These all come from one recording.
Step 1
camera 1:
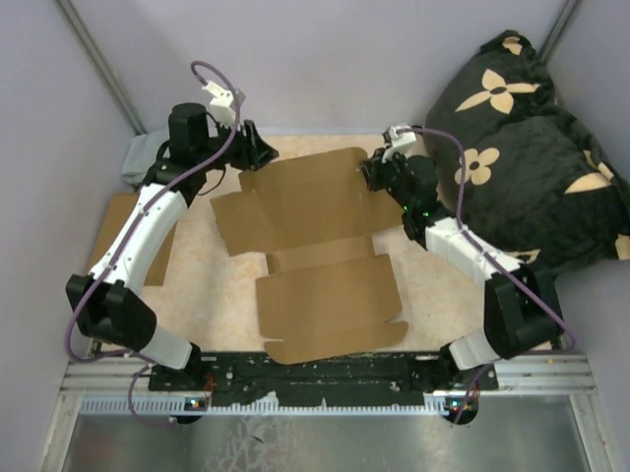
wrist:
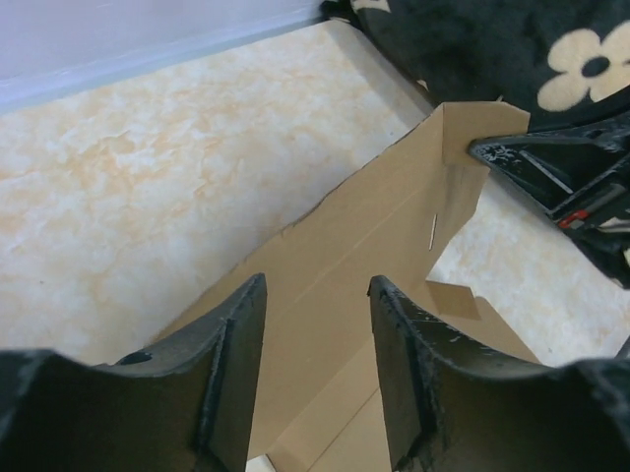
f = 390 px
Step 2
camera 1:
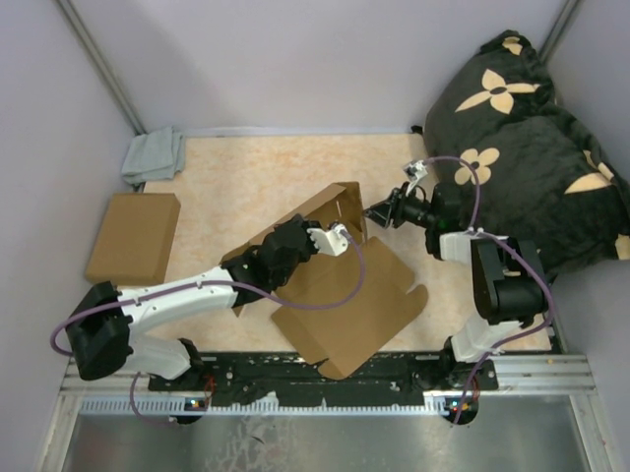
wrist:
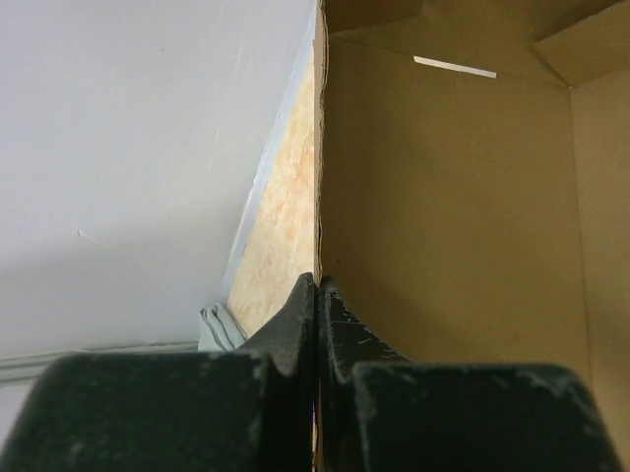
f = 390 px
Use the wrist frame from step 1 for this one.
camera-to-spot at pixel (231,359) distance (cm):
9
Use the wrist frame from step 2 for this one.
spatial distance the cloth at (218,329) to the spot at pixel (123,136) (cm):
35
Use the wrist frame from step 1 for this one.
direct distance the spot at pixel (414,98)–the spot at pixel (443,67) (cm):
10
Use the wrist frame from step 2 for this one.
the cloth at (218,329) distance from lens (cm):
68
